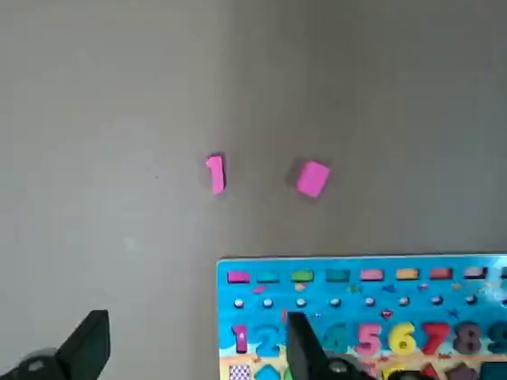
[request] Does reaching the square mean moving the hand left or right?
[reply] Right.
[request] How far left/right must the TCP travel to sit in line with the digit?
[reply] Right by 0.3 cm.
[request] How far ahead of your fingertips is the digit, counting only the way the gripper faces?
[reply] 21.3 cm.
